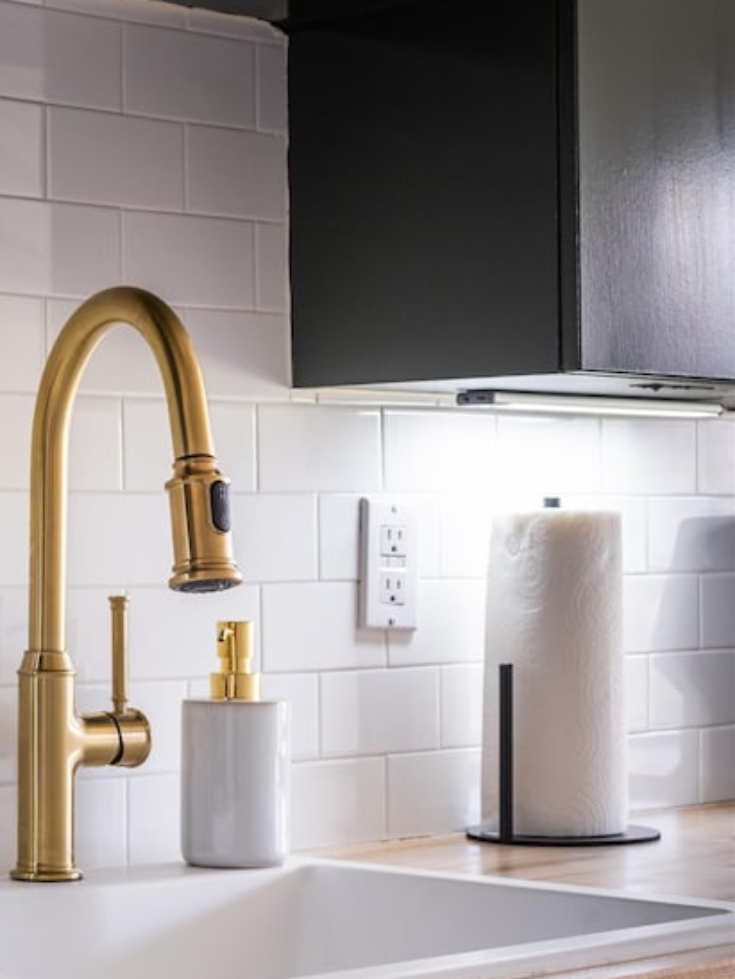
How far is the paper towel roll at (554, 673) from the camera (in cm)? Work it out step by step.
Edges: (556, 508), (554, 837)
Physical span: about 28.1 cm
Apparent span = sqrt((556 - 554)^2 + (837 - 508)^2) = 329 px
Focal length: about 3530 px
Distance = focal length * physical span / apparent span = 3530 * 28.1 / 329 = 301.5 cm
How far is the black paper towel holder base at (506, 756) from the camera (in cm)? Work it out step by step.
Edges: (465, 834), (660, 834)
Physical span: about 16.7 cm
Apparent span = 660 - 465 = 195 px
Distance = focal length * physical span / apparent span = 3530 * 16.7 / 195 = 302.3 cm
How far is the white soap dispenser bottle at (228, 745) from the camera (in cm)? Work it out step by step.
Edges: (234, 621), (234, 869)
Physical span: about 19.5 cm
Apparent span = 869 - 621 = 248 px
Distance = focal length * physical span / apparent span = 3530 * 19.5 / 248 = 277.6 cm
